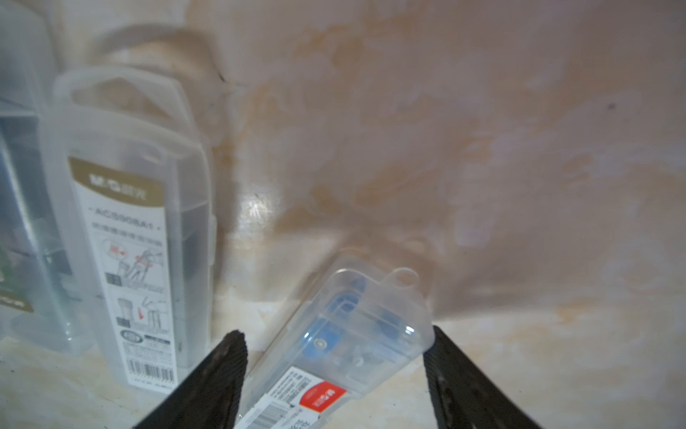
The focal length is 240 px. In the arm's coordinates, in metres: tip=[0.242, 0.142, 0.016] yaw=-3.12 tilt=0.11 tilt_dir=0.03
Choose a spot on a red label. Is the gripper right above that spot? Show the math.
Red label: at (325, 394)
Going straight down, the gripper lands at: (339, 319)
Gap right in the picture ~ -0.003 m
Gap up in the picture ~ -0.022 m
Picture right, in the arm's axes = (cos(yaw), sin(yaw)) = (cos(-3.12), sin(-3.12)) = (-1.000, -0.022)
Picture up, in the arm's axes = (-sin(yaw), cos(yaw)) = (0.022, -1.000)
Move = gap right * picture right + gap up * picture up = -0.003 * (-1.000, -0.022) + (-0.022) * (0.022, -1.000) = (0.003, 0.022) m
Target = tip + move = (0.242, 0.142) + (0.003, 0.022) = (0.245, 0.164) m
Distance to move = sqrt(0.003**2 + 0.022**2) = 0.022 m
Lined up (within 0.02 m)? 0.022 >= 0.02, so no
